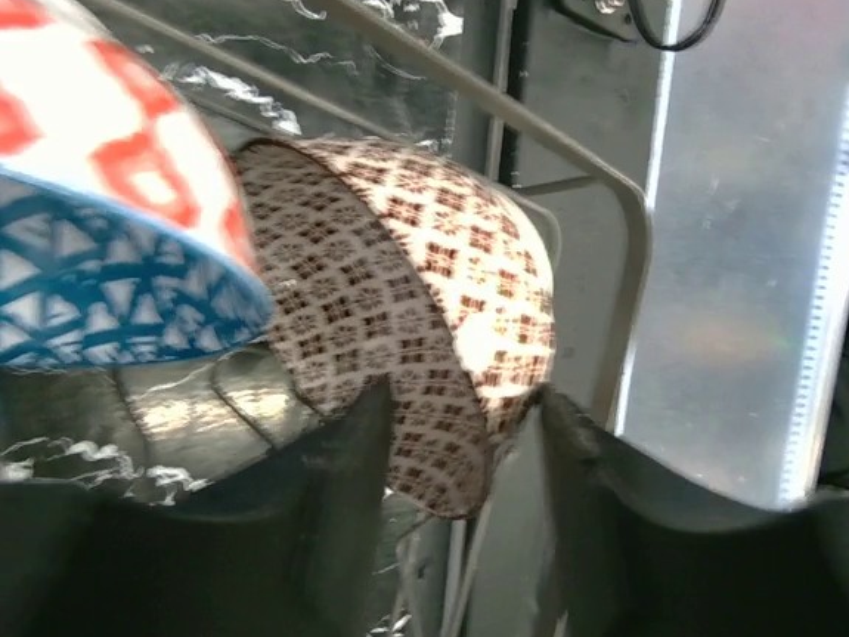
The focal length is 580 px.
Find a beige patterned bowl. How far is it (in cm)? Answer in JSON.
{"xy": [445, 300], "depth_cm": 11.6}
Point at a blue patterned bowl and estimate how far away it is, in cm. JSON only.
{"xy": [105, 253], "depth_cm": 15.5}
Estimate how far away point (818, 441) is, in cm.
69.3
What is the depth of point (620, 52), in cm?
33.6
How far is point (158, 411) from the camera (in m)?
0.206
